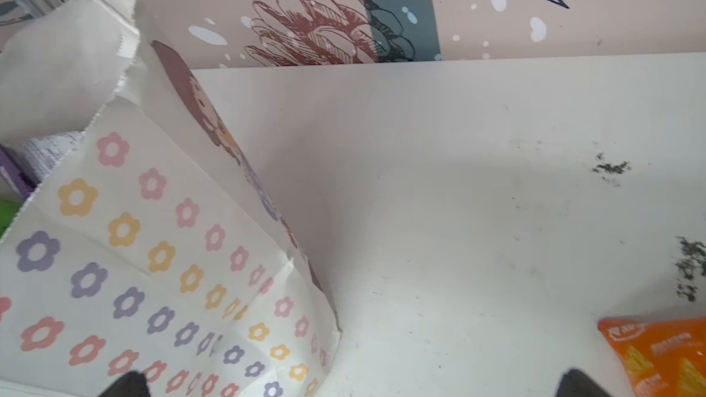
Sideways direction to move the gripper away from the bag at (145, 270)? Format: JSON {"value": "right"}
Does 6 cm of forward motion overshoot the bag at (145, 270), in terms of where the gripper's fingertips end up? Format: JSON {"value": false}
